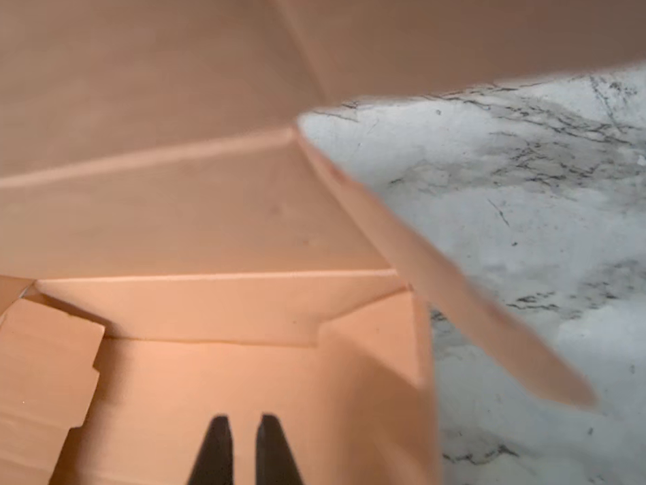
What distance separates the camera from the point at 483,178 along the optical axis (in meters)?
0.207

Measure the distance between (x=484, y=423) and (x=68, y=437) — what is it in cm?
14.9

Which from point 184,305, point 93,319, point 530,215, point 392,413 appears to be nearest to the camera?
point 392,413

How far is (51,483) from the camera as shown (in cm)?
16.6

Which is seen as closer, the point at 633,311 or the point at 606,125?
the point at 633,311

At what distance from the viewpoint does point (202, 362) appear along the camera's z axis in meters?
0.179

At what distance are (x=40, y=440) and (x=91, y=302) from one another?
0.155 feet

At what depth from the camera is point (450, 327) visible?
180 millimetres

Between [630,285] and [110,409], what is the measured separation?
0.191 metres

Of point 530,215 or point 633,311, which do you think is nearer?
point 633,311

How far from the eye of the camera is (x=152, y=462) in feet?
0.550

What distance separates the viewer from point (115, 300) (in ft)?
0.493

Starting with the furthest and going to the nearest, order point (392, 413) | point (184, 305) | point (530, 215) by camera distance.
point (530, 215)
point (184, 305)
point (392, 413)

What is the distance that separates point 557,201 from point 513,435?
85mm

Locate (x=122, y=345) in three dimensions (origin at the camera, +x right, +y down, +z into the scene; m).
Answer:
(-0.084, 0.040, 0.184)

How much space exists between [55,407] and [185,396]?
4.6cm

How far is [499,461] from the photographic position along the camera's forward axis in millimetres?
160

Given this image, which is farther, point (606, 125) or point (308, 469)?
point (606, 125)

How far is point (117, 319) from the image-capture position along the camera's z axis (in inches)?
6.55

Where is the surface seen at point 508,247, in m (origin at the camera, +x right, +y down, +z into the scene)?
(0.068, 0.000, 0.190)

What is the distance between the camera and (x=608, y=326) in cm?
17.3

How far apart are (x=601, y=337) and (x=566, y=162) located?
68mm

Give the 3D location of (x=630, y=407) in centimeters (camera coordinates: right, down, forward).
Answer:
(8.9, 4.4, 16.2)
